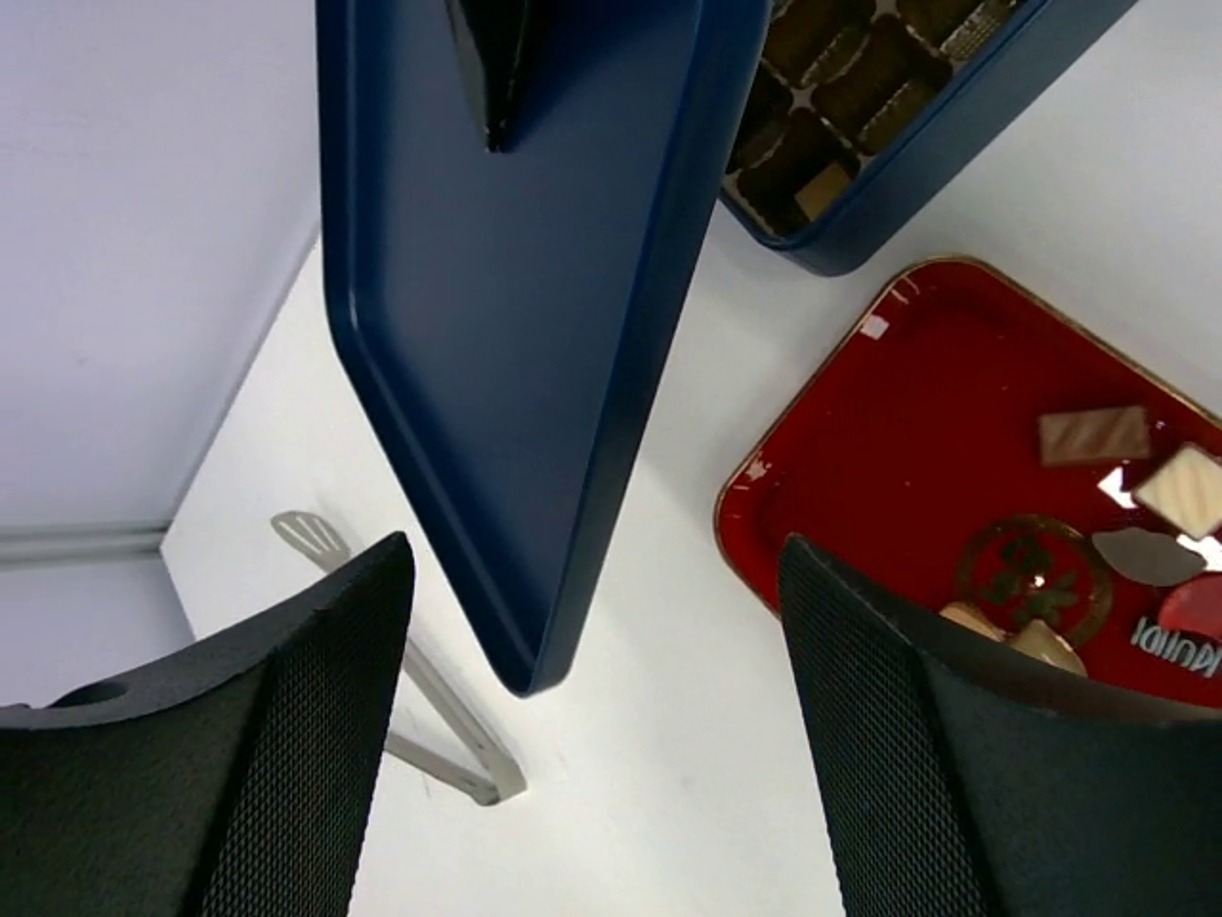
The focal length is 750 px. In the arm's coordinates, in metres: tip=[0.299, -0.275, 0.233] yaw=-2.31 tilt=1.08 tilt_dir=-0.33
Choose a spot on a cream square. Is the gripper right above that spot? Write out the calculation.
Cream square: pixel (1180, 491)
Where the gripper would land: (596, 554)
Offset right in the image ~ 0.098 m
Offset up in the image ~ 0.015 m
Image right, in the arm's axes = (cos(yaw), sin(yaw)) = (cos(-2.31), sin(-2.31)) = (-0.674, -0.739)
Image up, in the arm's axes = (-sin(yaw), cos(yaw)) = (0.739, -0.674)
Move = offset right * image right + offset up * image up = 0.098 * (-0.674, -0.739) + 0.015 * (0.739, -0.674) = (-0.055, -0.083) m
New position = tip + move = (0.299, -0.275) + (-0.055, -0.083) = (0.244, -0.358) m
Length of the move = sqrt((-0.055)**2 + (-0.083)**2) = 0.100 m
Lined up (within 0.02 m)? 0.100 >= 0.02, so no
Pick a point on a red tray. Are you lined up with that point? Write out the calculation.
Red tray: pixel (902, 459)
Where the gripper would land: (596, 554)
Offset right in the image ~ 0.002 m
Offset up in the image ~ 0.030 m
Image right, in the arm's axes = (cos(yaw), sin(yaw)) = (cos(-2.31), sin(-2.31)) = (-0.674, -0.739)
Image up, in the arm's axes = (-sin(yaw), cos(yaw)) = (0.739, -0.674)
Move = offset right * image right + offset up * image up = 0.002 * (-0.674, -0.739) + 0.030 * (0.739, -0.674) = (0.021, -0.022) m
New position = tip + move = (0.299, -0.275) + (0.021, -0.022) = (0.320, -0.297) m
Length of the move = sqrt(0.021**2 + (-0.022)**2) = 0.030 m
Lined up (within 0.02 m)? 0.030 >= 0.02, so no
